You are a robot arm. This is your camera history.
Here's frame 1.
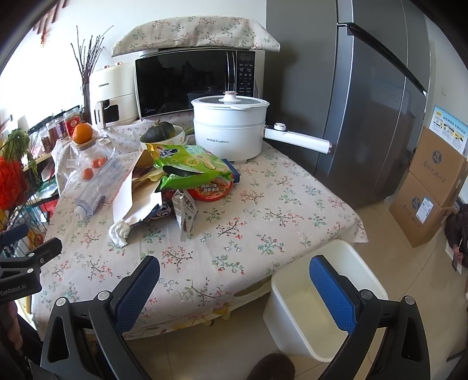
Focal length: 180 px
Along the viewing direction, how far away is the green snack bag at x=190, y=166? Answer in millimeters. The scene depth at the green snack bag at x=190, y=166 is 333 millimeters.
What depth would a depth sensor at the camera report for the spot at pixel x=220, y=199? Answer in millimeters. The scene depth at the spot at pixel x=220, y=199 is 400 millimeters.
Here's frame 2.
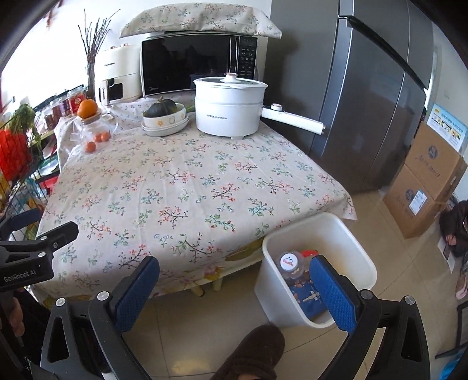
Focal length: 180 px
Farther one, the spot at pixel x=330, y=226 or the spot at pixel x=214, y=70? For the spot at pixel x=330, y=226 versus the spot at pixel x=214, y=70, the deeper object is the spot at pixel x=214, y=70.
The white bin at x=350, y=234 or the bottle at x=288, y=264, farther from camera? Between the white bin at x=350, y=234 and the bottle at x=288, y=264, the one lying at greater depth is the white bin.
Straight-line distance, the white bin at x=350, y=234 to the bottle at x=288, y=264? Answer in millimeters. The distance separating the white bin at x=350, y=234 and the bottle at x=288, y=264 is roughly 198 millimeters.
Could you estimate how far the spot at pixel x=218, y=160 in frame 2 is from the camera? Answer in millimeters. The spot at pixel x=218, y=160 in frame 2 has a depth from the camera of 442 millimeters.
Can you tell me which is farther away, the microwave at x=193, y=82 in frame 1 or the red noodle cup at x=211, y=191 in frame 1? Of the microwave at x=193, y=82 in frame 1 and the red noodle cup at x=211, y=191 in frame 1, the more distant from the viewpoint is the microwave.
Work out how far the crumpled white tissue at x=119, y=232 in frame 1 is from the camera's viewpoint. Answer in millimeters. The crumpled white tissue at x=119, y=232 in frame 1 appears at a camera distance of 279 millimeters.
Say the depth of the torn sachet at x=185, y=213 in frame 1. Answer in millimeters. The camera's distance to the torn sachet at x=185, y=213 in frame 1 comes out to 320 millimeters.
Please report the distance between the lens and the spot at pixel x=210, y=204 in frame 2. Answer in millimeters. Looking through the camera, the spot at pixel x=210, y=204 in frame 2 is about 333 millimeters away.
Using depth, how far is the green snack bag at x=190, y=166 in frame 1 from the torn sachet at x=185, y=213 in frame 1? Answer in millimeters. The green snack bag at x=190, y=166 in frame 1 and the torn sachet at x=185, y=213 in frame 1 are 90 millimeters apart.
